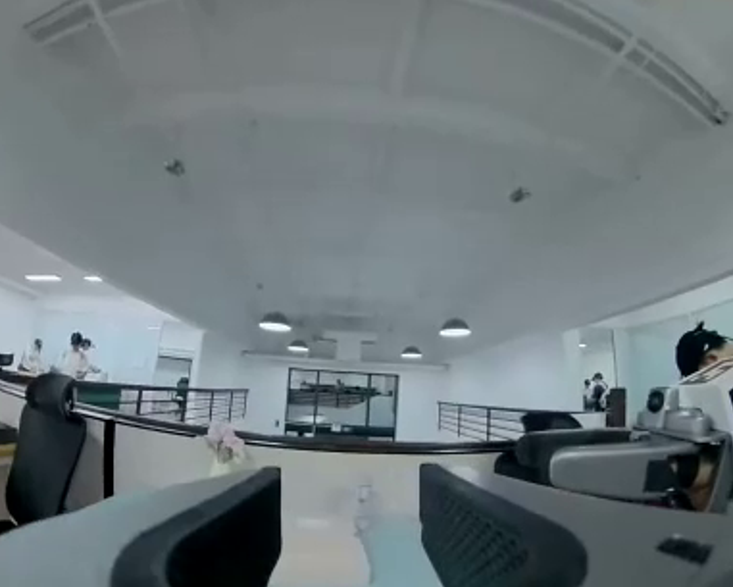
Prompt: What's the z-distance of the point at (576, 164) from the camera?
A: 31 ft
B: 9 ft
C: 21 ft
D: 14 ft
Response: B

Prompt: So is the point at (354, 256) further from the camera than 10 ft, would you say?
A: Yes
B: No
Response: A

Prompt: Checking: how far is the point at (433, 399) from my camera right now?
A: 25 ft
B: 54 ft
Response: A

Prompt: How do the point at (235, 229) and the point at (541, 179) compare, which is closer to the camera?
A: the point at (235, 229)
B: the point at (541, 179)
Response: B

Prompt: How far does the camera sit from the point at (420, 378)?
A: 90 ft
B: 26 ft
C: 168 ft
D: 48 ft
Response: B

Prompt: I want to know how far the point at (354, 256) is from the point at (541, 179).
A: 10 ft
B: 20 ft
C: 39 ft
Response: A

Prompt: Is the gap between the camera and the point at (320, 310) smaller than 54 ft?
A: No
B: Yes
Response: B

